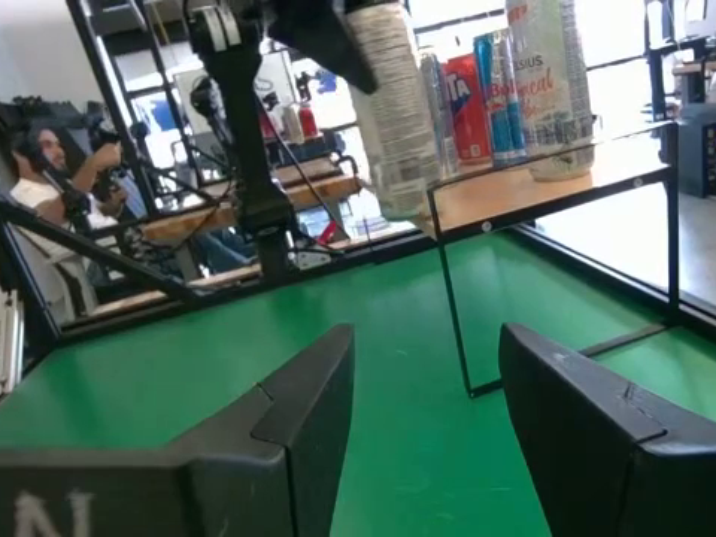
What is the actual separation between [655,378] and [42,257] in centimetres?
95.7

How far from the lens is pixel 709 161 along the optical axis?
2.933 meters

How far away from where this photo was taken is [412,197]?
1.222 feet

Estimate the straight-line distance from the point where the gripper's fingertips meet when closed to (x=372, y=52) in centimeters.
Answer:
29.9

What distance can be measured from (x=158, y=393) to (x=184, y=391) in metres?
0.037

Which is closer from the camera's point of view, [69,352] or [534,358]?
[534,358]

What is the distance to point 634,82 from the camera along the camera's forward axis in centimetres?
334.4

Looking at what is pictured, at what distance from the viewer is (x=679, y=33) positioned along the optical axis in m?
3.033

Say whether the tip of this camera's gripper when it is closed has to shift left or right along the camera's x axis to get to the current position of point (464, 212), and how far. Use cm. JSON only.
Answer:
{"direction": "right", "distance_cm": 6.7}

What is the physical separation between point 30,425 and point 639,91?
3.948 m

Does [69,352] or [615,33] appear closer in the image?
[69,352]

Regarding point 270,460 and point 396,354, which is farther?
point 396,354

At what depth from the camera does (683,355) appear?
0.382 metres

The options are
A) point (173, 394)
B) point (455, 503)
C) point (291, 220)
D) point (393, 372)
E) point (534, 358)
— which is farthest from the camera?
point (291, 220)

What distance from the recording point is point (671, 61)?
124.49 inches

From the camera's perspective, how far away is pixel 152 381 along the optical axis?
623 millimetres

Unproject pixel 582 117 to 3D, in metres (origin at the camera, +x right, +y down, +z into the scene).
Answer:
(0.188, -0.127, 0.392)

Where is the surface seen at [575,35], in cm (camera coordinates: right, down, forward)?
(17.5, -18.9, 37.7)

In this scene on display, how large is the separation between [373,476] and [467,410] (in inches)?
3.81

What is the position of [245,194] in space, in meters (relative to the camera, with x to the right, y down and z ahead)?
(-0.159, -0.105, 0.704)

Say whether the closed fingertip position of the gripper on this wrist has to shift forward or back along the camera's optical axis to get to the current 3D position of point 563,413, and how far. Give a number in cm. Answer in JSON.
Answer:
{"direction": "back", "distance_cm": 3.4}

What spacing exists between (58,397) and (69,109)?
352.4cm

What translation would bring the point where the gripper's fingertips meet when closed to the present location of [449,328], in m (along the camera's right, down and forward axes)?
(0.085, 0.049, 0.433)

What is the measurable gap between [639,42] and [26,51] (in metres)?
4.289

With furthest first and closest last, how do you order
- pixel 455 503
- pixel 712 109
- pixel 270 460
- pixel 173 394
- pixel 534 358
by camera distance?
1. pixel 712 109
2. pixel 173 394
3. pixel 455 503
4. pixel 534 358
5. pixel 270 460

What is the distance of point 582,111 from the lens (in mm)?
391

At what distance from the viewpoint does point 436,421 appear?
39.9 centimetres
